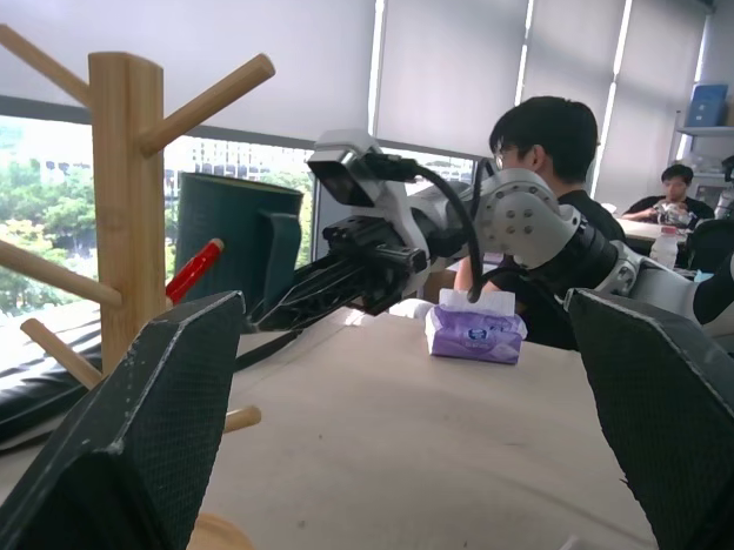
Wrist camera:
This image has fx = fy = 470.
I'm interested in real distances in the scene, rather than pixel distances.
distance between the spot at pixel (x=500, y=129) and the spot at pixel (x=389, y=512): 823mm.
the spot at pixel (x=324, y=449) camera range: 405mm.
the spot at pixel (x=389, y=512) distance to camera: 333mm.
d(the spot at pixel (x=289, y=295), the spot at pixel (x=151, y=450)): 215mm.
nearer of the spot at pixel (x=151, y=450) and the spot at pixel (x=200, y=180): The spot at pixel (x=151, y=450).
